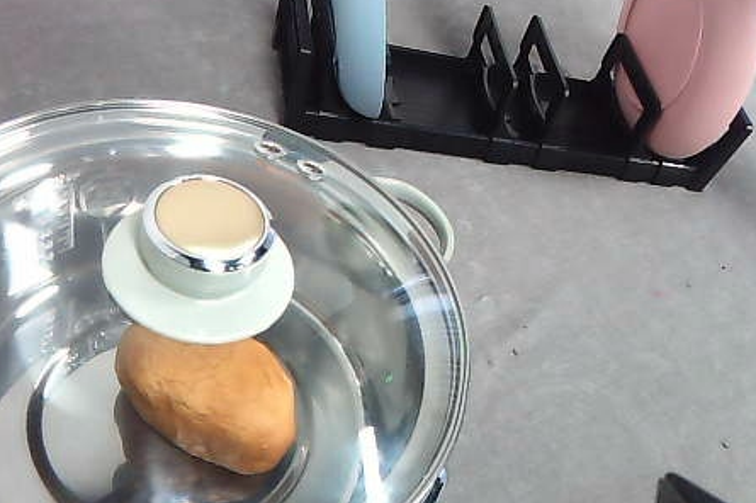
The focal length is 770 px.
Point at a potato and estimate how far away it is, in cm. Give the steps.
Location: (220, 400)
Edges: (125, 391), (294, 412)
Apparent span = sqrt((294 - 125)**2 + (412 - 391)**2) = 170 px
Real span ~ 7.7 cm
Depth = focal length * real span / apparent span = 770 * 7.7 / 170 = 34.9 cm
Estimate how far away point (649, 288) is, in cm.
64.7
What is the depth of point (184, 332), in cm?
28.0
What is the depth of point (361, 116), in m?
0.62
